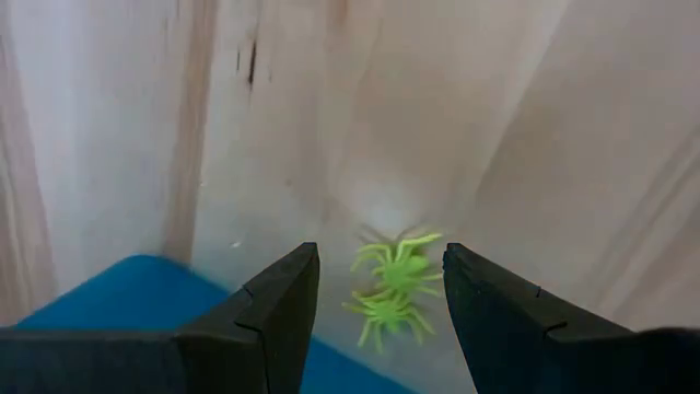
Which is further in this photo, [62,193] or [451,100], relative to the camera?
[62,193]

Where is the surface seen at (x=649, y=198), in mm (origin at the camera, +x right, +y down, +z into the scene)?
(89, 0, 105)

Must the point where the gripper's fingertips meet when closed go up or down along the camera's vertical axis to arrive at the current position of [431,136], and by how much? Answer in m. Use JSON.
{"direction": "up", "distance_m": 0.038}

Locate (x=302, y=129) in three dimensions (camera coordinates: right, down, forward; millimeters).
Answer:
(-15, -21, 108)

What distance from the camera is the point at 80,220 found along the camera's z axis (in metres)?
0.132

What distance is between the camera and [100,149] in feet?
0.388

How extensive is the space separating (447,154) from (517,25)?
0.124 ft

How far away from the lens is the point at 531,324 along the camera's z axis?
0.063 meters

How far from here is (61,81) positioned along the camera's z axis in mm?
110

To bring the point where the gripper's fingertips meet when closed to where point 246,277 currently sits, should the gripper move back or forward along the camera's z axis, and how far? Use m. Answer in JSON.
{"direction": "forward", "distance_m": 0.025}

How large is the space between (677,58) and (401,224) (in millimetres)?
85

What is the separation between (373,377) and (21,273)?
154mm

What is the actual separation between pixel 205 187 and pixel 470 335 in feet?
0.308

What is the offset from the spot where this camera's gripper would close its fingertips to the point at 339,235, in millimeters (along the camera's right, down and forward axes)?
(-14, -7, 13)

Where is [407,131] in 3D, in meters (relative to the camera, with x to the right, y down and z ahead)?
(0.016, -0.020, 0.105)

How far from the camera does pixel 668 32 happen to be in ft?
0.286

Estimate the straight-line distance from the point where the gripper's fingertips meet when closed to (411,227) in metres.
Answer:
0.016

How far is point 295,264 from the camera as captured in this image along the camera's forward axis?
0.283 ft

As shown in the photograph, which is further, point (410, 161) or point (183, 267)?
point (183, 267)

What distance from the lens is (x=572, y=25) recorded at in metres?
0.089

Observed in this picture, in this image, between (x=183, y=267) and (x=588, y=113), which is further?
(x=183, y=267)

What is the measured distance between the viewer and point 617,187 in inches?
4.12

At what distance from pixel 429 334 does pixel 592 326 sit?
0.272 feet

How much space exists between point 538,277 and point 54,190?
175 mm

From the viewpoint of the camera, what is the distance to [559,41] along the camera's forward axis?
90 millimetres
